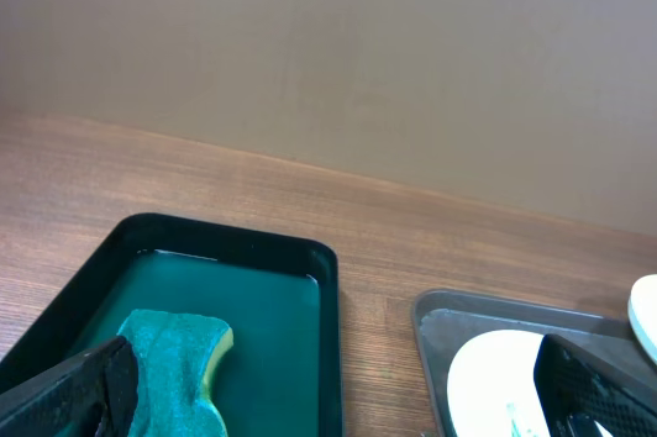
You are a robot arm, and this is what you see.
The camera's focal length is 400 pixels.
Question: how much to nudge the hand left or right for the tray at (175,264)
A rough figure will do. Don't use digits.
Answer: fourteen centimetres left

Question: In which lateral direction, left or right, does the green sponge at (180,342) sit relative to the gripper?
Answer: left

Question: Forward gap along the approach axis between gripper tips and the green sponge at (180,342)? A rough figure will do. Don't use digits.
Answer: twelve centimetres

Question: how far till the fingertips are even with the tray at (175,264)
A rough figure will do. Don't use digits.
Answer: twenty-two centimetres

